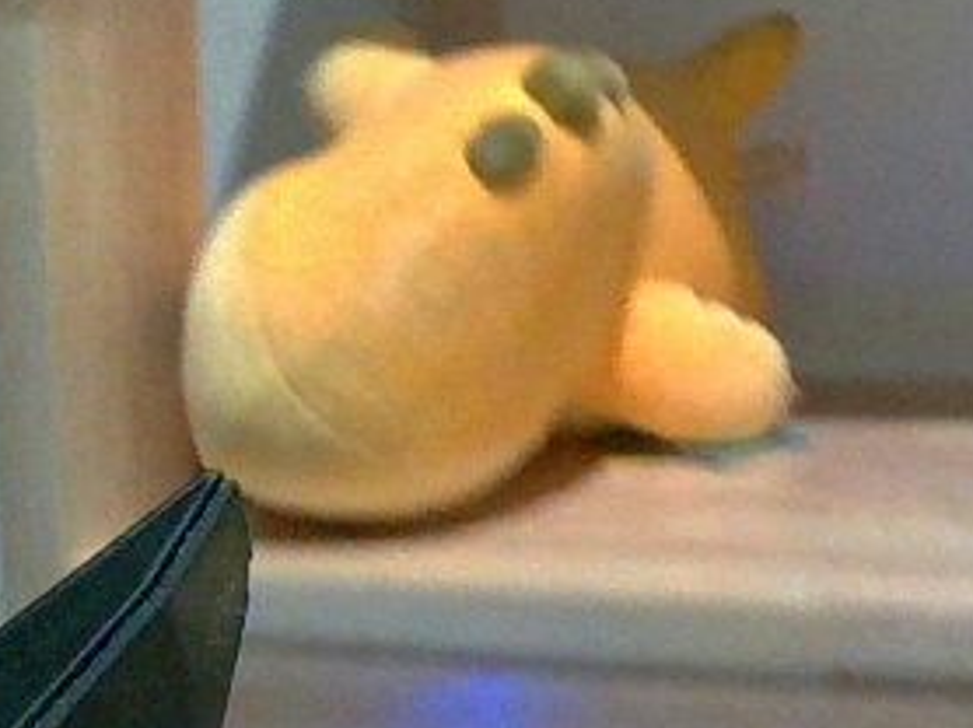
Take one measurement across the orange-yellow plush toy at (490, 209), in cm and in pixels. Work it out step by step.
Actual size: about 10.0 cm
Edges: (480, 52), (507, 471)
Size in pixels = sqrt((507 - 480)^2 + (471 - 52)^2) = 420 px
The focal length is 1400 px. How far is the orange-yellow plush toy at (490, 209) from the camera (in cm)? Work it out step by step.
Distance = focal length * actual size / size in pixels = 1400 * 10.0 / 420 = 33.3 cm
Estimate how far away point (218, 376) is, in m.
0.299
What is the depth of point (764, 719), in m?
0.270
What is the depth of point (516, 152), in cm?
31.1
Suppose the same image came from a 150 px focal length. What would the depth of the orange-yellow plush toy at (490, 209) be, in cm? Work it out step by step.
Distance = focal length * actual size / size in pixels = 150 * 10.0 / 420 = 3.6 cm
